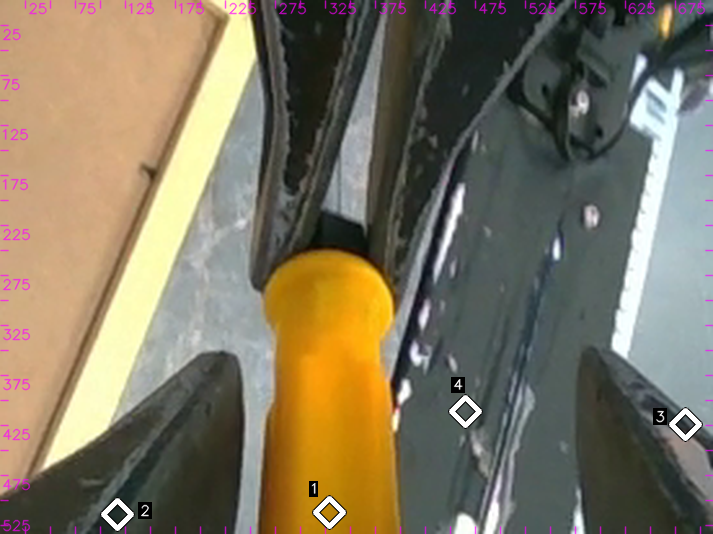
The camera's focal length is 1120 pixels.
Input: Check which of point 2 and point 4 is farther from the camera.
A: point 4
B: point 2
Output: A
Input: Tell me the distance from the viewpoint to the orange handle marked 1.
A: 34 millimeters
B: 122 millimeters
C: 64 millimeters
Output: B
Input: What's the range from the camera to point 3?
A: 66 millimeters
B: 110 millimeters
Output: B
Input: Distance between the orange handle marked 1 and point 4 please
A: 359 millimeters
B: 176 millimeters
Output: A
